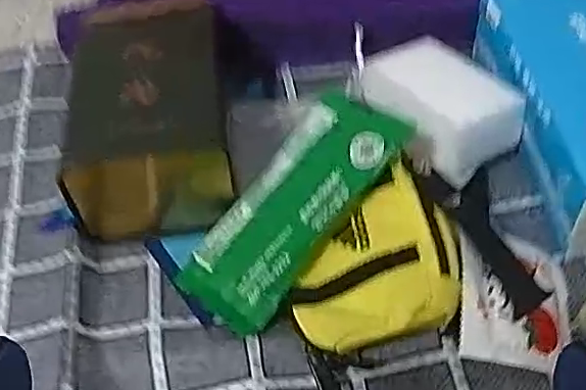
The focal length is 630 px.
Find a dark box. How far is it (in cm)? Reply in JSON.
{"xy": [147, 118], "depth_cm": 28.0}
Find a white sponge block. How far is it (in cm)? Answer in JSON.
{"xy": [443, 98], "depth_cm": 31.5}
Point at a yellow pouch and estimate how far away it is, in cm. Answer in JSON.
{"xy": [382, 272], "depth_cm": 25.7}
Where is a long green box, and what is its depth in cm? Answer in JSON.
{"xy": [295, 215], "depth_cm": 28.6}
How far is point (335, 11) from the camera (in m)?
0.367
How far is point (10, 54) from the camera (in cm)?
39.3
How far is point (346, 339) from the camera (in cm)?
24.4
